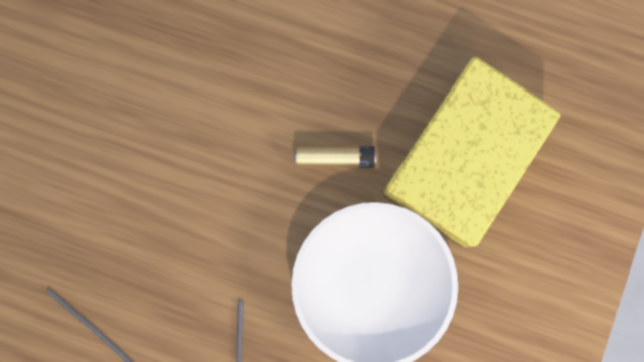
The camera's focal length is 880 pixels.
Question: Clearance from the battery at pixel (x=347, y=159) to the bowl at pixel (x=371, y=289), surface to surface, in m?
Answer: 0.03m

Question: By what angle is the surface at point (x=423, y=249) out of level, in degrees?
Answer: 44°

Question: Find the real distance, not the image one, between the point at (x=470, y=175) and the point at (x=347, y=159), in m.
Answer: 0.08m

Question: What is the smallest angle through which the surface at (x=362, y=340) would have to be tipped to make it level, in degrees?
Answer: 38°

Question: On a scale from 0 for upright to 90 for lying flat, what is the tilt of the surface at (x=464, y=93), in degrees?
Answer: 90°

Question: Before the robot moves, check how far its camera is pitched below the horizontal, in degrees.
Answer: 85°

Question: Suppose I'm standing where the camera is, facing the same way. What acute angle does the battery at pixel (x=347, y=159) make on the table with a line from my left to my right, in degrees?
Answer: 0°

